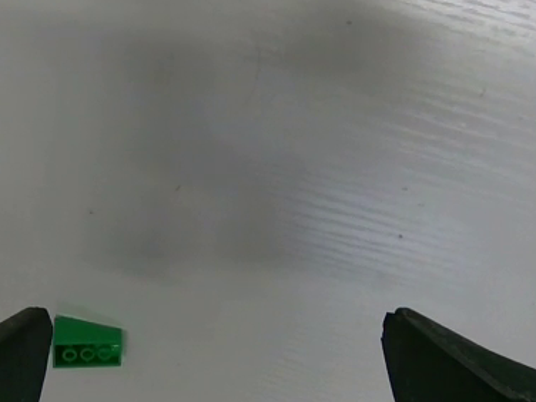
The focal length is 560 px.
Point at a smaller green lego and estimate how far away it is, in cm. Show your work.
Pixel: (83, 344)
Opposite edges: (88, 321), (88, 367)
Span in the image = 367 − 321 = 46 px
Physical span ≈ 2.2 cm
Distance = focal length × physical span / span in the image = 560 × 2.2 / 46 = 26.8 cm
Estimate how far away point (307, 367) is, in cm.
26.0
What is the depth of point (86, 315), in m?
0.269
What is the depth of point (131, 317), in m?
0.264
